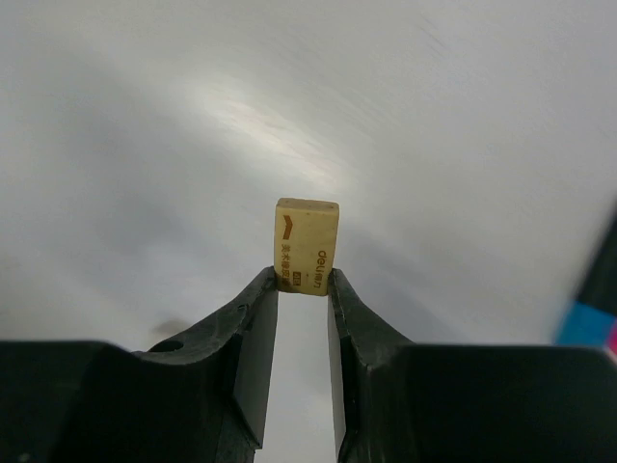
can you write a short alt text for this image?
a black gripper pinching a small tan block-shaped eraser over a whitish surface.
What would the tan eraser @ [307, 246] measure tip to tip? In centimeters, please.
3.4 cm.
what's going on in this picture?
a dark two-fingered gripper is holding a small tan eraser with printing on it above a pale, shiny surface.
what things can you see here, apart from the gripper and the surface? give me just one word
eraser
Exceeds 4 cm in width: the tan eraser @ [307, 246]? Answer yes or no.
No.
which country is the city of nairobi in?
nairobi is in kenya.
